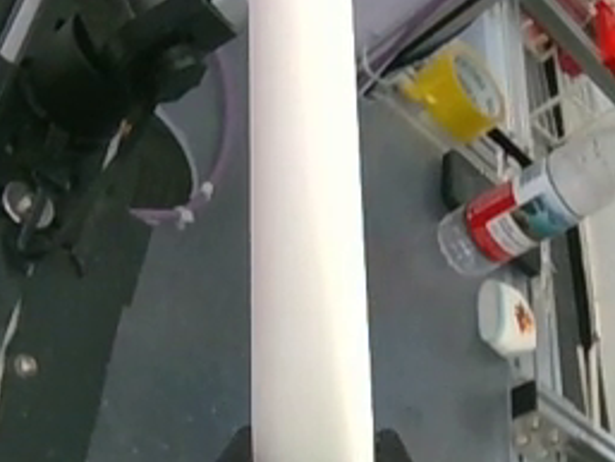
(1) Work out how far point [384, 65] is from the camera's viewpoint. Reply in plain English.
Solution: Relative to the camera, point [384, 65] sits at a depth of 88.7 centimeters.
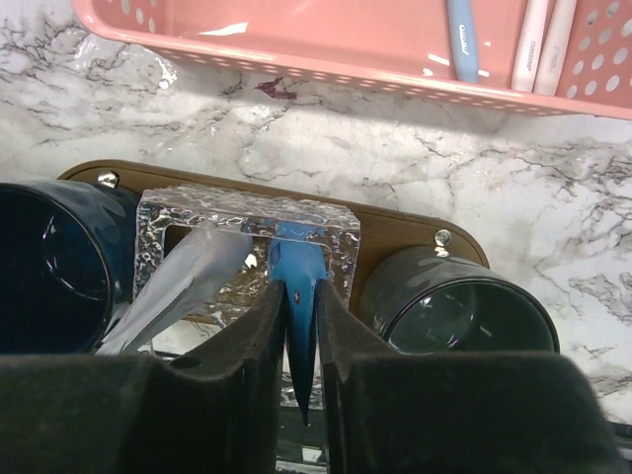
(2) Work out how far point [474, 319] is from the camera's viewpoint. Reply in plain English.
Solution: Relative to the camera, point [474, 319] sits at a depth of 26.1 centimeters.
